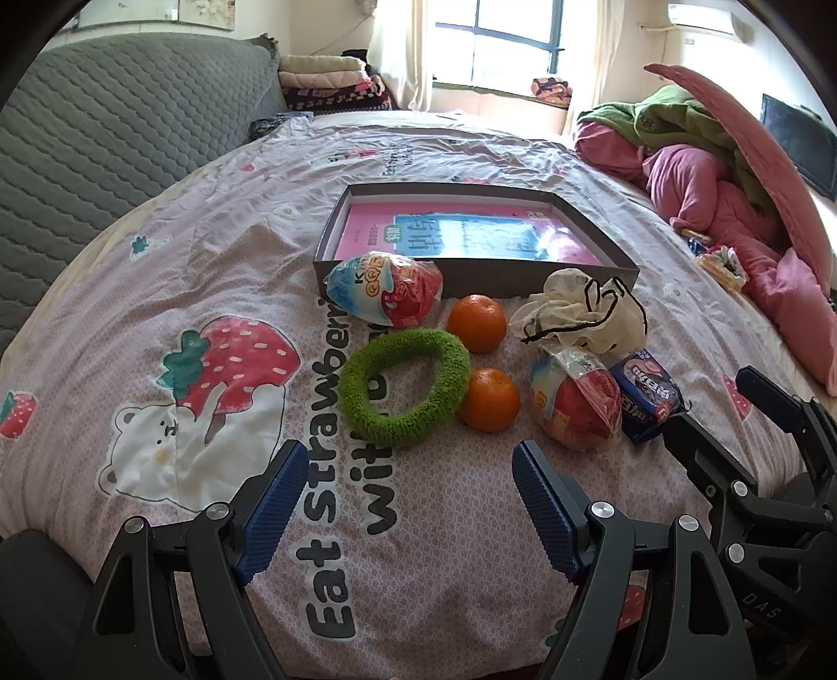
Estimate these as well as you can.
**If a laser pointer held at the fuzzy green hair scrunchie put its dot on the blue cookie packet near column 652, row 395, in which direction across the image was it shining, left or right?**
right

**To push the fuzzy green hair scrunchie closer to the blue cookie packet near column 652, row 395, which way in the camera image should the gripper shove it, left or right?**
right

